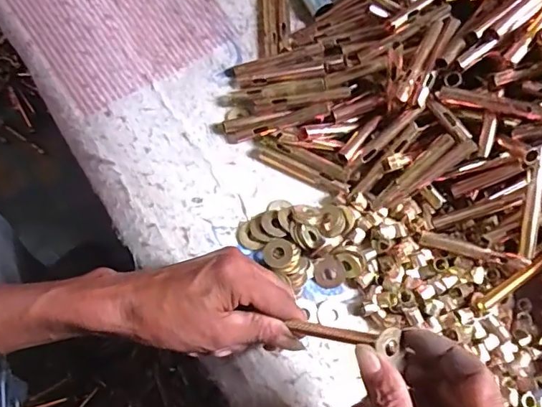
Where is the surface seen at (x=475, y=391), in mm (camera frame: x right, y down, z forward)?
(111, 102, 276)

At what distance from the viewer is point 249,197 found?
1.430ft

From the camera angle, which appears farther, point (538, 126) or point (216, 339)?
point (538, 126)

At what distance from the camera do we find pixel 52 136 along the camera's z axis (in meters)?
0.948

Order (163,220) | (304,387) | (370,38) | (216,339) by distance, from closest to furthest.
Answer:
1. (216,339)
2. (304,387)
3. (163,220)
4. (370,38)

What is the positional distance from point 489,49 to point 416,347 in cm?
25.1

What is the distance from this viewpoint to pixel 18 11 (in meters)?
0.472

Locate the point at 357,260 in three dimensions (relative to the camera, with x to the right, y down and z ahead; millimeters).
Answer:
(70, 47, 412)

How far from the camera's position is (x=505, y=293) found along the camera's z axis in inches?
15.91

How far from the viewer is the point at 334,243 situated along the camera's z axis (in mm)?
407

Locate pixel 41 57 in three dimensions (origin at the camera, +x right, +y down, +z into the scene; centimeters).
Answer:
(-21.3, -13.6, 46.1)

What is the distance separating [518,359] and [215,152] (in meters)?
0.298

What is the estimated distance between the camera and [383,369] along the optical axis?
288 mm

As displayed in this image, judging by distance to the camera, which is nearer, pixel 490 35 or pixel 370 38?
pixel 490 35

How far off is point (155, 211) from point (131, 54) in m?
0.157

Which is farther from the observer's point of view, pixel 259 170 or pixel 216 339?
pixel 259 170

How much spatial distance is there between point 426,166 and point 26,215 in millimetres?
725

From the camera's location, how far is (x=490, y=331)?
1.319 feet

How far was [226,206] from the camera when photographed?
429 millimetres

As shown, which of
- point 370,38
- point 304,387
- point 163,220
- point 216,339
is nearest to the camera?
point 216,339

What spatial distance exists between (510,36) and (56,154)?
80.6cm

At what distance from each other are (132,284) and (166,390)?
442mm

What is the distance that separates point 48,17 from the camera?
18.43 inches
